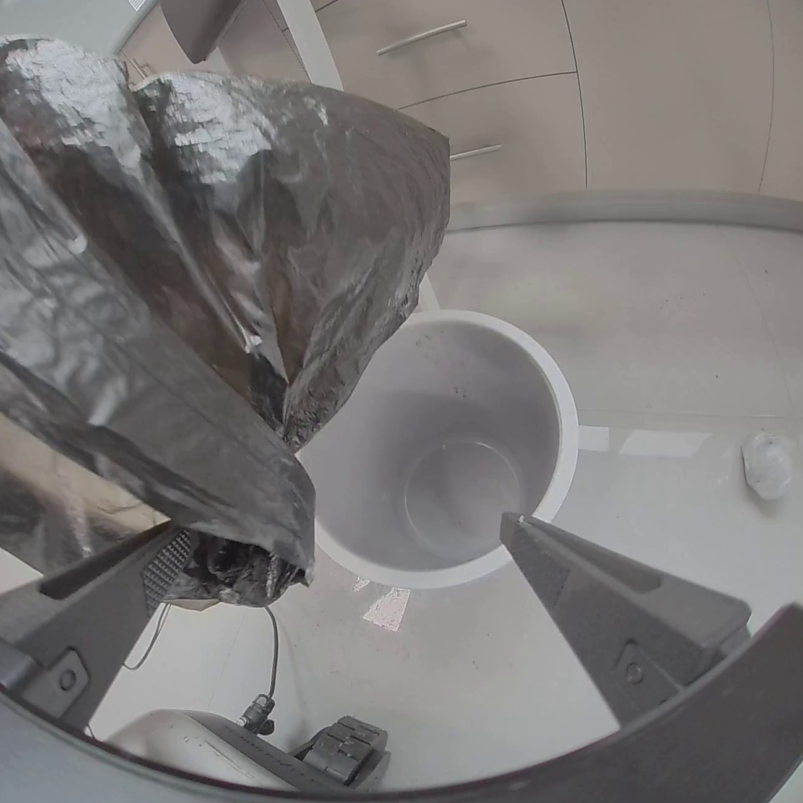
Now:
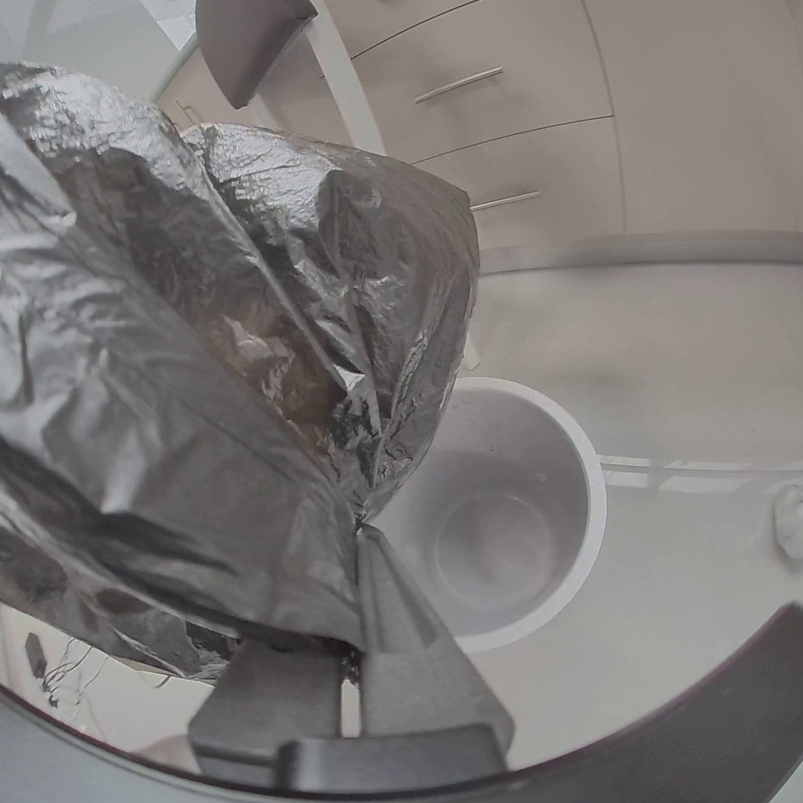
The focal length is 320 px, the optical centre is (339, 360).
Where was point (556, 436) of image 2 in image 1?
[521, 364]
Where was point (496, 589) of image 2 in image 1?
[467, 535]
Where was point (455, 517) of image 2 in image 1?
[422, 465]
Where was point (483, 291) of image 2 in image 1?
[446, 247]
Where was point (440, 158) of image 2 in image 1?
[402, 111]
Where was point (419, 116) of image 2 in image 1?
[382, 69]
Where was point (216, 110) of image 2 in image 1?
[173, 65]
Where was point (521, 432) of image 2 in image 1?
[485, 367]
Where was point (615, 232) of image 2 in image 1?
[577, 189]
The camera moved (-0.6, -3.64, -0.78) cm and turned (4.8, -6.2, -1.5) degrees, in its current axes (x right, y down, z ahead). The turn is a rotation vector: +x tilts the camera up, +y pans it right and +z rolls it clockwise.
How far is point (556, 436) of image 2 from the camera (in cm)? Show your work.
Same point in image 1: (521, 364)
Lens distortion: too large to triangulate
Depth ≈ 23.2 cm
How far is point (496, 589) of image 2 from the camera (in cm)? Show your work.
Same point in image 1: (467, 535)
Lens distortion: too large to triangulate
Depth ≈ 33.2 cm
